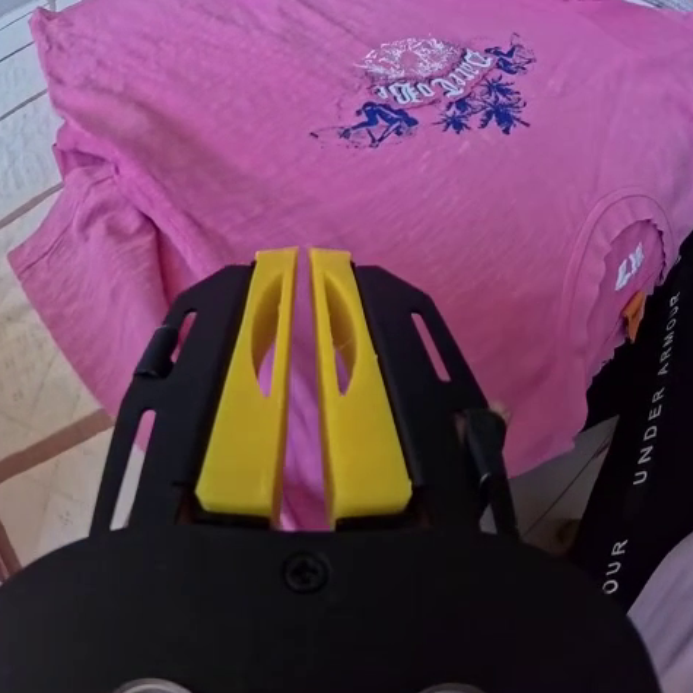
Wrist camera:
camera-to-spot at column 647, row 258 distance (cm) ... 28
depth at the spot at column 64, row 261 (cm) ... 22
range to the spot at column 199, row 134 (cm) ... 26
distance camera to the spot at column 261, row 16 (cm) ... 34
depth reading for the spot at column 508, row 99 (cm) ... 28
camera-to-spot at column 219, row 242 distance (cm) ... 22
the spot at column 514, row 134 depth value (cm) ... 27
